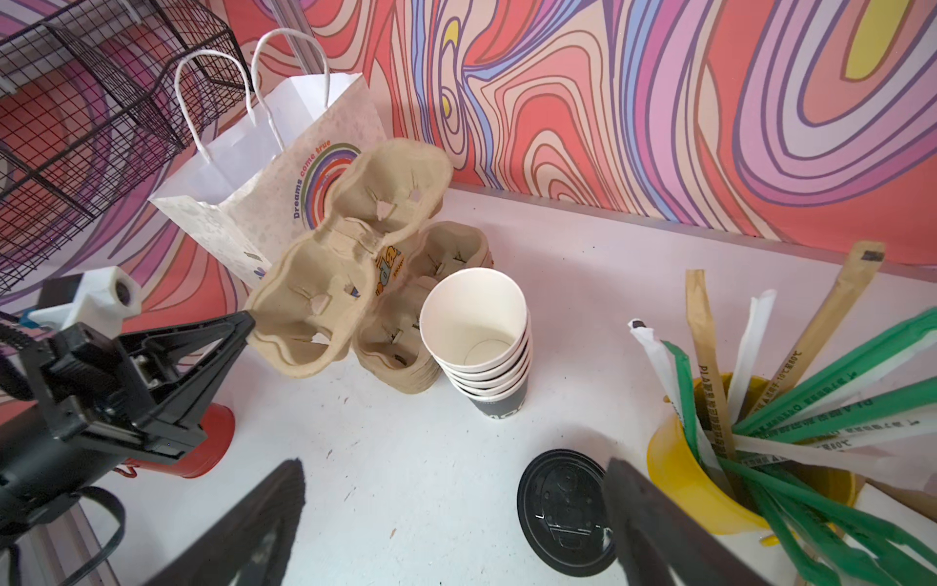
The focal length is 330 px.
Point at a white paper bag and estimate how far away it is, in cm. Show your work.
Location: (242, 167)
Opposite edges: (199, 245), (365, 81)
Size in the image = √((365 - 199)² + (245 - 81)²) = 233 px
Actual size ≈ 24.5 cm
Distance from the camera = focal length × actual size / size in the image = 330 × 24.5 / 233 = 34.7 cm
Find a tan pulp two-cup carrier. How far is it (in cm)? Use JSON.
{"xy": [350, 255], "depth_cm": 26.0}
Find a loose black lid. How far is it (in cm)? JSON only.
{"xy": [562, 511], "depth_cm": 30.7}
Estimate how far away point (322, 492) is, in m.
0.395
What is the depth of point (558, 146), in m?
0.523
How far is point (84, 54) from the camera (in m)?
0.386
